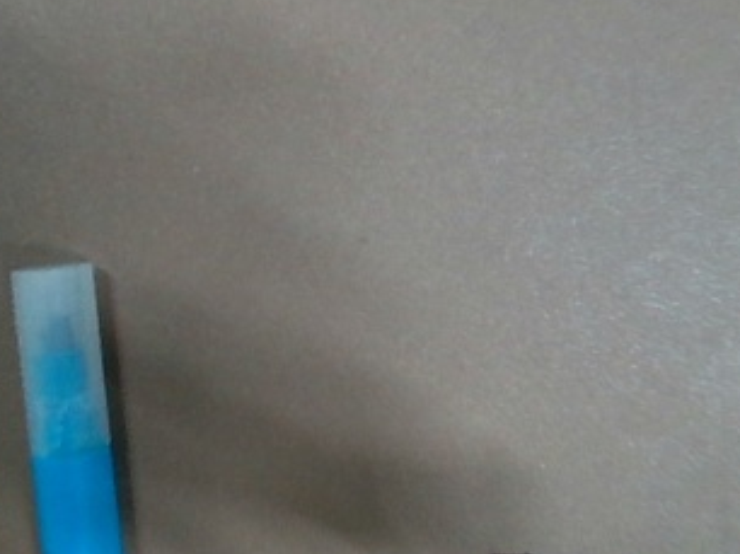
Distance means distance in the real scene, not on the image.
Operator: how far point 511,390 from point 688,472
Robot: 0.036 meters
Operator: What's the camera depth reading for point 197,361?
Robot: 0.177 meters
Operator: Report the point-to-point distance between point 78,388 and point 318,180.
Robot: 0.059 meters
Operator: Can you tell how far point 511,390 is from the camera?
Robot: 0.179 meters
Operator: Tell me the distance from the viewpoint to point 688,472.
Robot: 0.181 meters
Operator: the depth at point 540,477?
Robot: 0.181 meters
